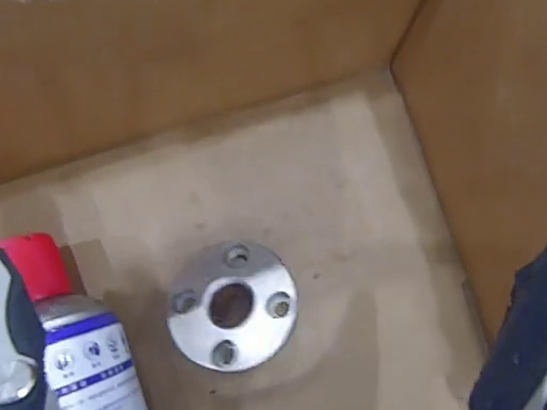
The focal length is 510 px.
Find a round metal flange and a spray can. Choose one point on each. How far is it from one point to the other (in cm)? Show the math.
Round metal flange: at (235, 298), depth ≈ 23.4 cm
Spray can: at (89, 365), depth ≈ 18.0 cm
Difference across the image ≈ 5.0 cm
Depth difference = 23.4 - 18.0 = 5.4 cm
Distance = √(difference across the image² + depth difference²) = √(5.0² + 5.4²) = 7.4 cm
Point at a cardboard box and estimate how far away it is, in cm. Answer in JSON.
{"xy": [387, 26], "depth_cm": 19.1}
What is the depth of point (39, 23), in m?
0.128
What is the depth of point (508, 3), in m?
0.141
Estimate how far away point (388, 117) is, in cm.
23.7
